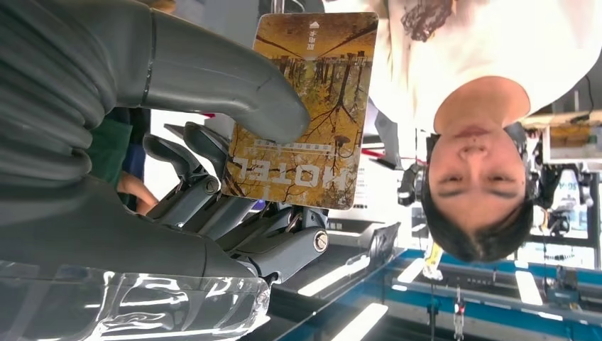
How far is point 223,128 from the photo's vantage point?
128.7 centimetres

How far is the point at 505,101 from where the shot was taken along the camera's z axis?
558 millimetres

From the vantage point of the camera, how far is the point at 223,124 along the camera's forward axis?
1289 millimetres

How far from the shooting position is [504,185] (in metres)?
0.453

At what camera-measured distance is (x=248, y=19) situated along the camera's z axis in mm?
1406

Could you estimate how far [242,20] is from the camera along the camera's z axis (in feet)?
4.524
